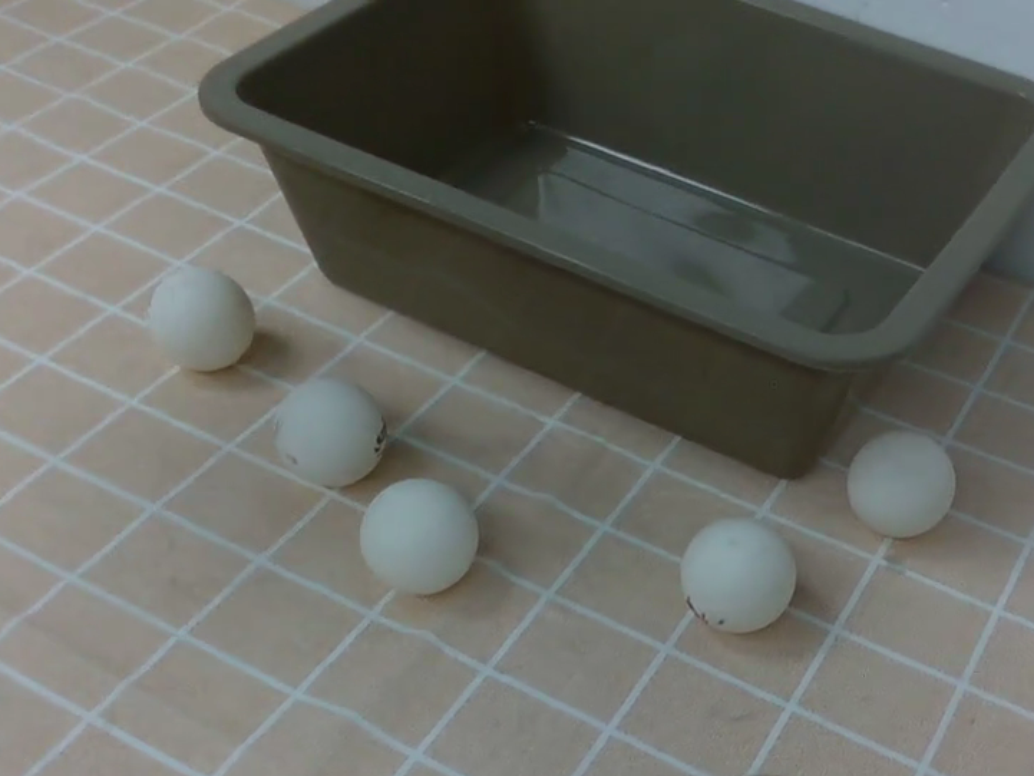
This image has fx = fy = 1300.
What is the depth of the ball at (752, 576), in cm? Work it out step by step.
Actual span ≈ 3.9 cm
Edge pixels: (680, 576), (795, 576)
Span in the image = 795 − 680 = 115 px
Distance = focal length × actual span ÷ span in the image = 1300 × 3.9 ÷ 115 = 44.1 cm
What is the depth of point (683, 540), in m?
0.486
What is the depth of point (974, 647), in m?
0.460
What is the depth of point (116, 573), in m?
0.456
